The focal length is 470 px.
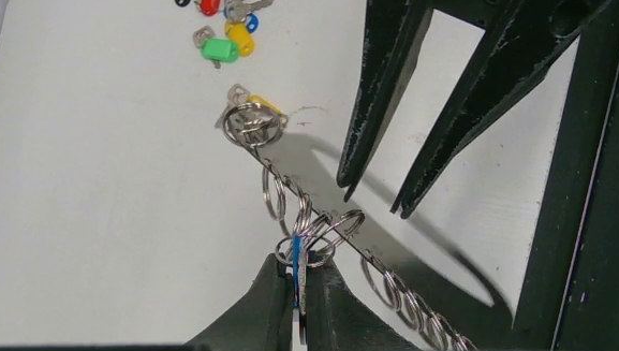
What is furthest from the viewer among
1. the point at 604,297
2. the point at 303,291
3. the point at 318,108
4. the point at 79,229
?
the point at 79,229

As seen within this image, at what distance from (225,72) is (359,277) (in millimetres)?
264

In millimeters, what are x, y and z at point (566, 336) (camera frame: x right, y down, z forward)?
(219, 137, 384)

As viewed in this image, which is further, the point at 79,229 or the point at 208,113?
the point at 79,229

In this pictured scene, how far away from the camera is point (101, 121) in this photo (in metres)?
0.570

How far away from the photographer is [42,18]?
0.620m

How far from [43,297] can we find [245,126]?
0.346 metres

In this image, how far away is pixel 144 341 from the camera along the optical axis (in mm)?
518

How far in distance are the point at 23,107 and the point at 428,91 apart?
518 millimetres

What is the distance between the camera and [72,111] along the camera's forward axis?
0.587 metres

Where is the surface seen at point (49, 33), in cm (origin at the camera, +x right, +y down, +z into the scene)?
(-33.6, -18.3, 61.3)

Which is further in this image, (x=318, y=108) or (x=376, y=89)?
(x=318, y=108)

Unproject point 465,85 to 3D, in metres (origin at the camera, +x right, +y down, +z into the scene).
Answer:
(0.045, -0.026, 0.135)

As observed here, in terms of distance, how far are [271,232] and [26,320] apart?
360mm

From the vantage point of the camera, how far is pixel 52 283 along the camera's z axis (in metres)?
0.571

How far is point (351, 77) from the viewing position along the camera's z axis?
0.471 meters

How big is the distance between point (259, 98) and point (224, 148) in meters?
0.066

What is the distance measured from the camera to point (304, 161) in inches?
18.80

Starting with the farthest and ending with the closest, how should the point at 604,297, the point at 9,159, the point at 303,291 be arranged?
the point at 9,159 → the point at 604,297 → the point at 303,291

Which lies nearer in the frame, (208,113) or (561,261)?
(561,261)

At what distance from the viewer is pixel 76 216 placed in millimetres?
568

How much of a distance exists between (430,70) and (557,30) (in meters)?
0.338

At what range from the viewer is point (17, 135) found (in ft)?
2.014
